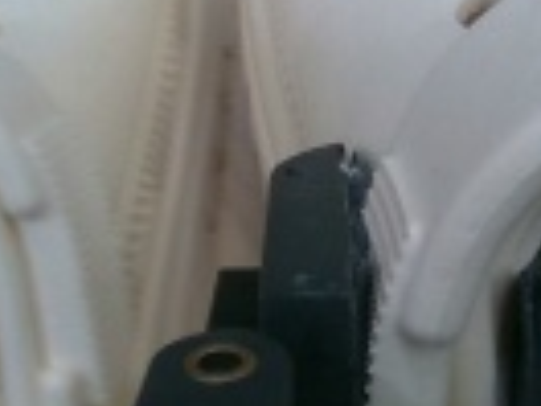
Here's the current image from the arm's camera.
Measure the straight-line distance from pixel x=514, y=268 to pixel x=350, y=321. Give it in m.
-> 0.016 m
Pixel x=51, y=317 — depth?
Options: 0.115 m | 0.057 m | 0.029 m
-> 0.115 m
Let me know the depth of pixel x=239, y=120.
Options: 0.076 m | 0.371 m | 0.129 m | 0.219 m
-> 0.219 m
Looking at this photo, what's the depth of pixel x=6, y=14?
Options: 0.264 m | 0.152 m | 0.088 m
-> 0.152 m
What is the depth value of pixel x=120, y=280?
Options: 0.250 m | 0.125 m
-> 0.125 m
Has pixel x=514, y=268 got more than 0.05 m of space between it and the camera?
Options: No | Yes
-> Yes
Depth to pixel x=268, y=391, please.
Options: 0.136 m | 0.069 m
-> 0.069 m
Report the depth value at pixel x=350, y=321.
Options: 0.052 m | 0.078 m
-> 0.078 m
